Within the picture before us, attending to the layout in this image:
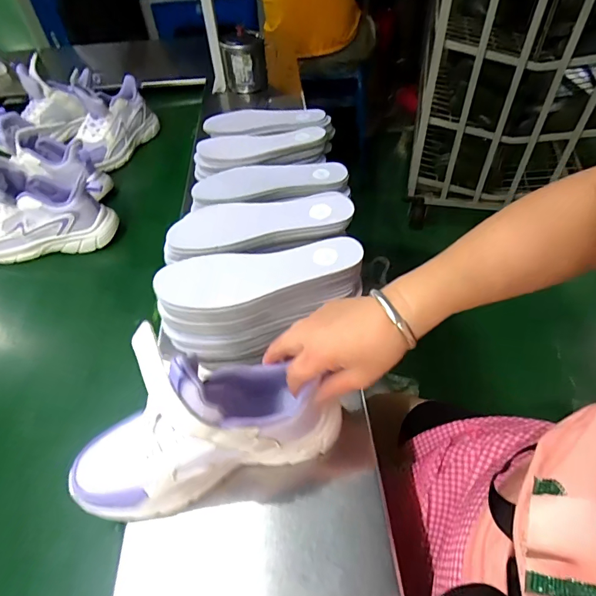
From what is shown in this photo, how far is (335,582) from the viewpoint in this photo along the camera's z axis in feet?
1.072

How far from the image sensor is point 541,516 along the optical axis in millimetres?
241

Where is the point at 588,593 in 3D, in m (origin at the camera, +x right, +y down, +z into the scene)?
(0.150, 0.153, 0.209)

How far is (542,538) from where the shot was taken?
23.5 cm

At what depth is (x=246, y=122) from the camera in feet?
2.347

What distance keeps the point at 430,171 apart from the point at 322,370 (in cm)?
150.1

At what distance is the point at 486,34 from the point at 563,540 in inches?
56.90

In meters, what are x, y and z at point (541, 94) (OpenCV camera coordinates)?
(0.823, -0.687, 1.363)

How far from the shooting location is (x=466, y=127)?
1.407m

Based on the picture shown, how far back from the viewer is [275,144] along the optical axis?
2.248ft

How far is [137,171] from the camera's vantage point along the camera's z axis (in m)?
0.849

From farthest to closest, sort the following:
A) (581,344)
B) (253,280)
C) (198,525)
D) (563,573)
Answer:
(581,344) → (253,280) → (198,525) → (563,573)

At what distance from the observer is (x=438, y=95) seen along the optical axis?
1474 mm

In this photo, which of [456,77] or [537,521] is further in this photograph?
[456,77]

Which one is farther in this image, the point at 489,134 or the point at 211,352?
the point at 489,134

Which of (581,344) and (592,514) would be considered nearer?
(592,514)

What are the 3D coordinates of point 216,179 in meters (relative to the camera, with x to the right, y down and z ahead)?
(-0.139, -0.200, 0.681)

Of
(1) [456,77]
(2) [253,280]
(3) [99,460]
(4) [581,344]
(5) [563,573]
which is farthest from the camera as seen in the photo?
(4) [581,344]

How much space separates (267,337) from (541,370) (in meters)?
1.464

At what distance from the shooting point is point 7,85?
3.590 feet

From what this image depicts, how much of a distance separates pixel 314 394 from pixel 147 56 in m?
1.503

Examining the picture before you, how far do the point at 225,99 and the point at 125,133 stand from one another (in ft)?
0.926

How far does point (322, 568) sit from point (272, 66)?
1.143 meters
